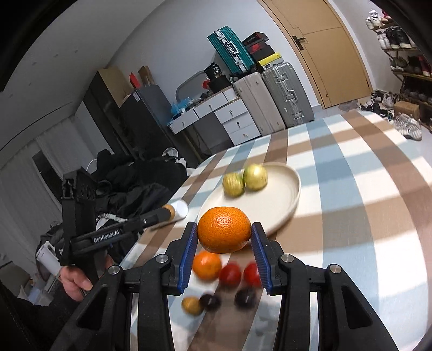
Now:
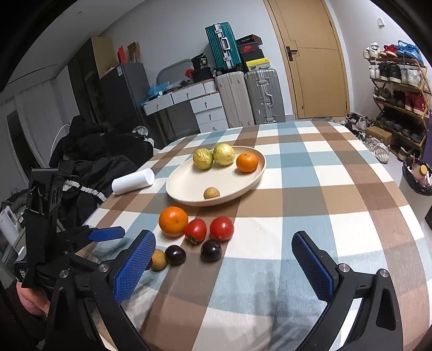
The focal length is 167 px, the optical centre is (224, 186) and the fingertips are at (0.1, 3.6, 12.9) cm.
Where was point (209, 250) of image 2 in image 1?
[243, 299]
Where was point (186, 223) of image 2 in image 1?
[219, 269]
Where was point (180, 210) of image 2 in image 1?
[212, 255]
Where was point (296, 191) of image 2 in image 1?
[337, 214]
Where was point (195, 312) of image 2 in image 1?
out of view
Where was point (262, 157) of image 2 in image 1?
[295, 176]
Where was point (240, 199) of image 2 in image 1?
[277, 233]
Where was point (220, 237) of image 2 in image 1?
[254, 285]
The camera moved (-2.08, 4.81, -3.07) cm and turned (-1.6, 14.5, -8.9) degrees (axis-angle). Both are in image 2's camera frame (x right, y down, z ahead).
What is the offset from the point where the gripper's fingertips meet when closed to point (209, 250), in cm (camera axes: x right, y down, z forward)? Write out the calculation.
In image 1: (243, 299)
Lens distortion: too large to triangulate
Depth ≈ 19.0 cm
Right of the camera ≈ -1.7 cm
Down from the camera ≈ 7.6 cm
Offset = (right, down, depth) - fingertips = (-1.7, 7.6, 19.0) - (0.1, 3.6, 12.9) = (-1.8, 4.0, 6.1) cm
Would closing now pinch that exact spot? no
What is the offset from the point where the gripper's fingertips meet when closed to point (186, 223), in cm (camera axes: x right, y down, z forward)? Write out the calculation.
In image 1: (219, 269)
Lens distortion: too large to triangulate
Depth ≈ 24.3 cm
Right of the camera ≈ -5.7 cm
Down from the camera ≈ 5.6 cm
Offset = (right, down, depth) - fingertips = (-5.7, 5.6, 24.3) - (0.1, 3.6, 12.9) = (-5.8, 2.0, 11.4) cm
Would closing now pinch that exact spot? no
